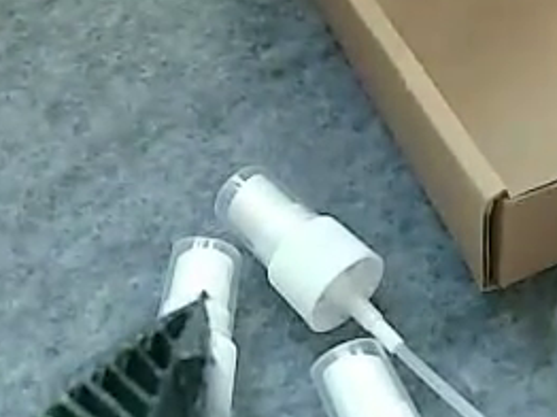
How far into the scene is the point at (26, 235), counting from the camera? Measure in centimeters. 26.8 cm.
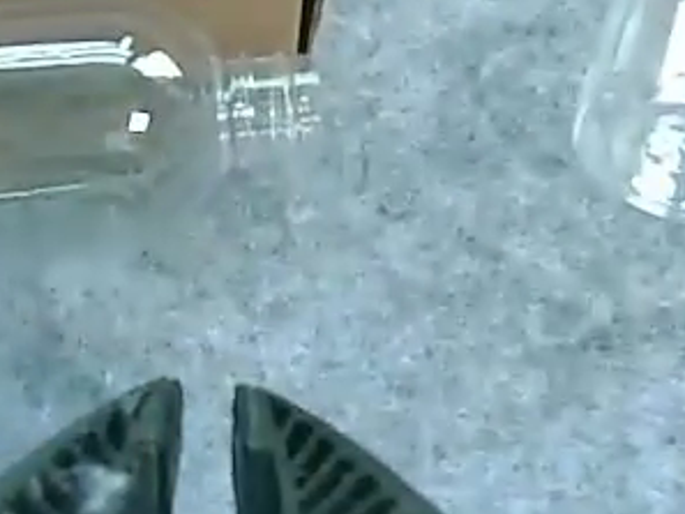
How far into the scene is the point at (93, 238), counting from the camera? Measure in centimeters. 17.5 cm.
